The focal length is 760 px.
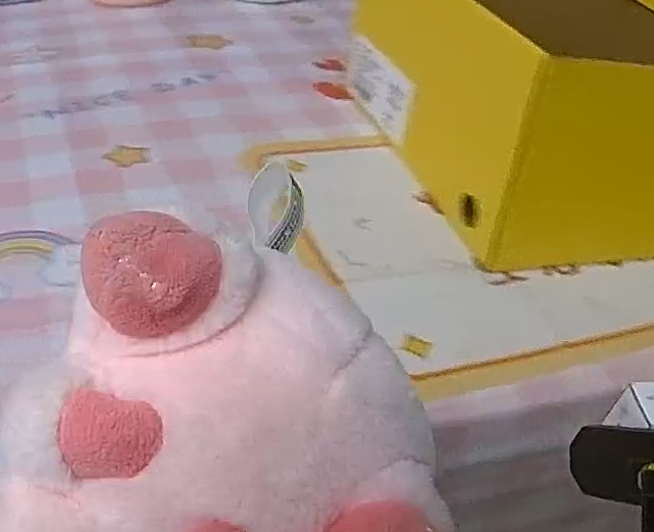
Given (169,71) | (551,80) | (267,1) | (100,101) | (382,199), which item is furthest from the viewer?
(267,1)

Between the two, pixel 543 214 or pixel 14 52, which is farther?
pixel 14 52

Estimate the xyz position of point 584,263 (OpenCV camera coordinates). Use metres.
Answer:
(0.144, -0.003, 0.410)

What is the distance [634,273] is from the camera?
0.413 metres

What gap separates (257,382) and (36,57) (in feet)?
1.738

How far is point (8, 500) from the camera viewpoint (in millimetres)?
96

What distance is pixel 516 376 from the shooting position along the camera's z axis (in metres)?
0.332

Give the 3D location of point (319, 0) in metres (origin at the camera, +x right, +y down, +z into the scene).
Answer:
(0.001, -0.262, 0.727)

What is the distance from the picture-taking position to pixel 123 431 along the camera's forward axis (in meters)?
0.097

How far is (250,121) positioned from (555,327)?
9.42 inches

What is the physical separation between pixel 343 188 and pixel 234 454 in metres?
0.347

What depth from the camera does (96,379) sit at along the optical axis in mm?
101

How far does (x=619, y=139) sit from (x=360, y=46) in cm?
21.1

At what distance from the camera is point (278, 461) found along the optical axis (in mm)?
100

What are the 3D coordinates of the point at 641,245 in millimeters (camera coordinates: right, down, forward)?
(183, -15, 416)

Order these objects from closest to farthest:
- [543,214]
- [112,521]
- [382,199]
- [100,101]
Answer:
[112,521] < [543,214] < [382,199] < [100,101]

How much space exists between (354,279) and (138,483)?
27.8 cm

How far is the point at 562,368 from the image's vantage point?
34.1cm

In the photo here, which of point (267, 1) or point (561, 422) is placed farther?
point (267, 1)

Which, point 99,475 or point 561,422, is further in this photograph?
point 561,422

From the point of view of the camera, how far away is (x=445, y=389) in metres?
0.319

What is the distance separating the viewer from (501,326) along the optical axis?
357mm

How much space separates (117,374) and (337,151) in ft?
1.259
